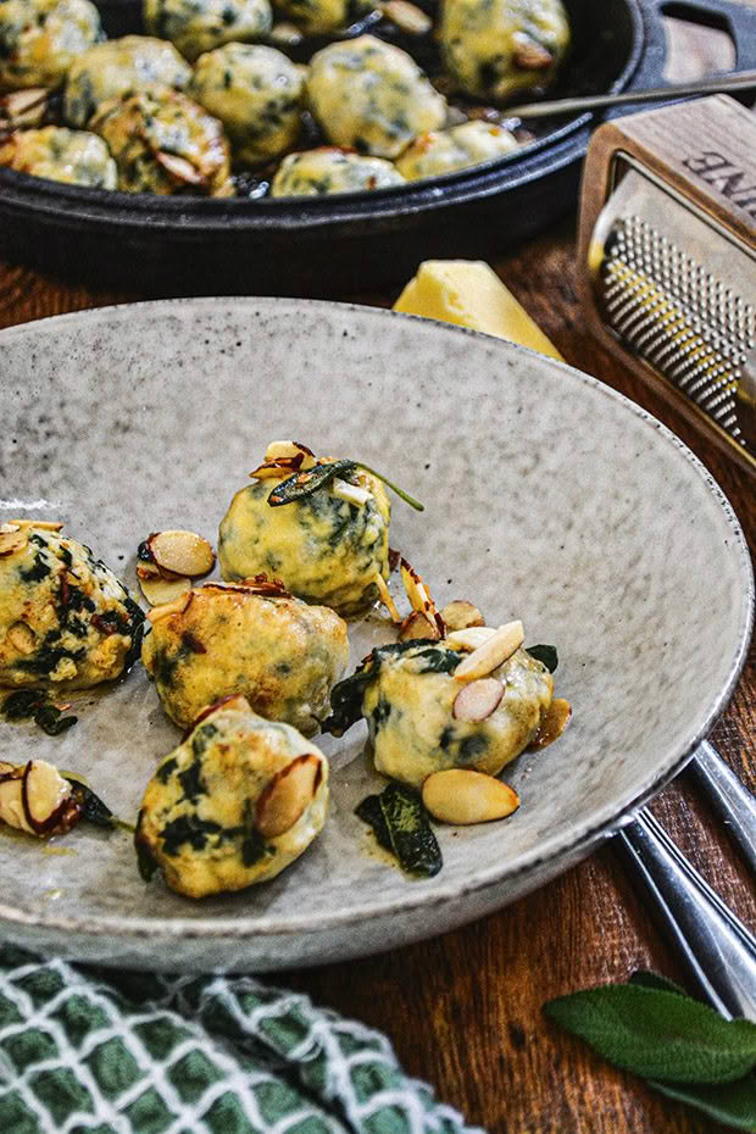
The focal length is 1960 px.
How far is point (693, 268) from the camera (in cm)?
59.0
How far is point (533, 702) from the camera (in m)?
0.445
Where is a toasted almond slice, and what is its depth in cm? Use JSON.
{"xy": [467, 796], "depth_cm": 43.2}
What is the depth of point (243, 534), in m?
0.483
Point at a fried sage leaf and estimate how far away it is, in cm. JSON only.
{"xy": [402, 829], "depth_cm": 43.0}
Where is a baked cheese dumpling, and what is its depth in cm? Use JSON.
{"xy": [437, 713], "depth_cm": 43.5}
